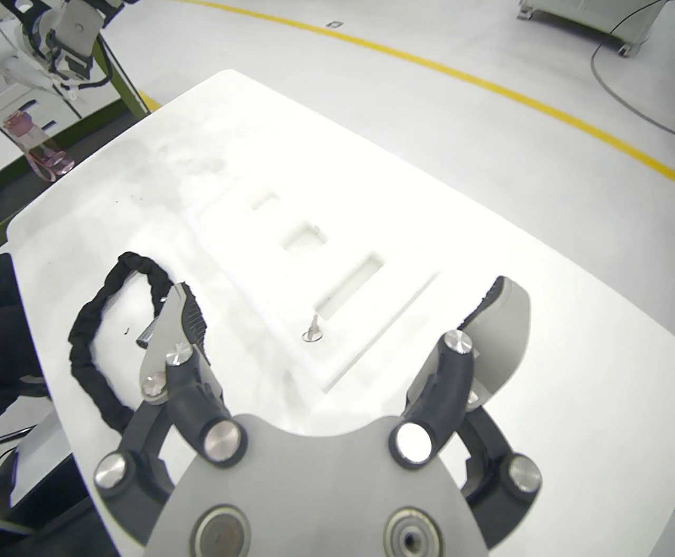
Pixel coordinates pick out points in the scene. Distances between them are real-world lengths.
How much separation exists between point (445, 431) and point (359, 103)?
5.543 feet

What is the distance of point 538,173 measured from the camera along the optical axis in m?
1.107

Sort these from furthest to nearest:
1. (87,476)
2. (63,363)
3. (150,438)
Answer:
(63,363), (87,476), (150,438)

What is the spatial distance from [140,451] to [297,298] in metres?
0.219

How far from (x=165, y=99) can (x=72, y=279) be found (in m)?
1.812

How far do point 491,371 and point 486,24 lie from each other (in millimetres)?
2849

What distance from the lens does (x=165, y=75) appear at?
1.755 meters

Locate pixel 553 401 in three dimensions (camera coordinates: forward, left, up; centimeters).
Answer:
(24.0, -23.3, -13.6)

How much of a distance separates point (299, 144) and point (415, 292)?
0.332 metres

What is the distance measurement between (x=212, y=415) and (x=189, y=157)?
0.516 meters

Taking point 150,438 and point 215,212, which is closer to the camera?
point 150,438

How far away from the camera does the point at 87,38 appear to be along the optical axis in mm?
265

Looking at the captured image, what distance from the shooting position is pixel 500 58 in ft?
5.101

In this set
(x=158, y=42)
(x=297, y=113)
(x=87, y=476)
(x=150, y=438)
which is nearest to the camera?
(x=150, y=438)

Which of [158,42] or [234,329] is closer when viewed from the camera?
[234,329]

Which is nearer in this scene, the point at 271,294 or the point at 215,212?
the point at 271,294

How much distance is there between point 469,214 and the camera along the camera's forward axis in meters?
0.342

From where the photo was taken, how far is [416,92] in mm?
1431

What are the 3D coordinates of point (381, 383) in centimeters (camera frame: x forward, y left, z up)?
(27.2, -5.7, -12.5)

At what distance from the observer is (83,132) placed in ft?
2.761

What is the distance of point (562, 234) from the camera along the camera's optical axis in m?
0.966

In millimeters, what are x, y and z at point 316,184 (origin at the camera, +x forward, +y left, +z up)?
(351, 18, 118)

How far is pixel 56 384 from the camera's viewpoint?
1.019ft
